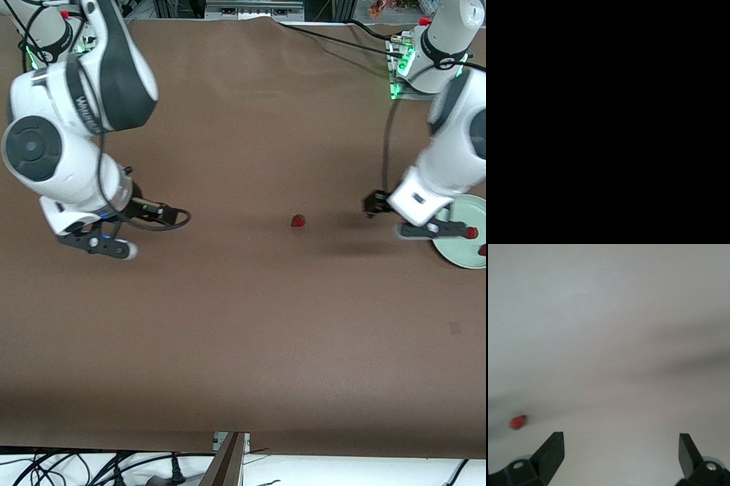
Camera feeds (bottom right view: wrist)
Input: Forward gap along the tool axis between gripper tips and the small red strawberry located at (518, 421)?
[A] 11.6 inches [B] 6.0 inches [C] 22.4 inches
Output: [A]
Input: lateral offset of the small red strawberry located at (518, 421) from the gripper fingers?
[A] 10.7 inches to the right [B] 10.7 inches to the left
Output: [B]
